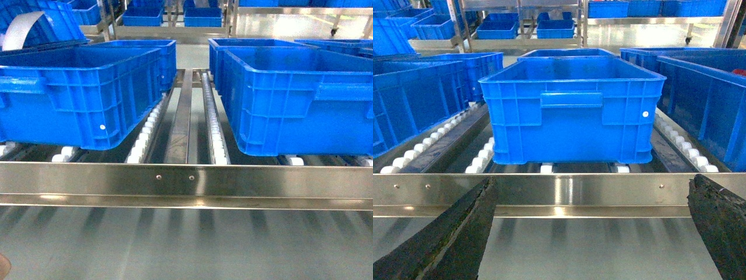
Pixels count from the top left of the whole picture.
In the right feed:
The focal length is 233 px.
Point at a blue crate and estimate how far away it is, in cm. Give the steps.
Location: (572, 110)
Endpoints: (488, 107), (656, 105)
Size in pixels = √((656 - 488)² + (107 - 105)²) = 168 px
True size ≈ 29.4 cm
Depth = focal length × true size / size in pixels = 233 × 29.4 / 168 = 40.8 cm
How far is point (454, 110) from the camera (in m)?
0.752
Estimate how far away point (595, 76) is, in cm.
78.4
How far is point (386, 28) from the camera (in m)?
1.035
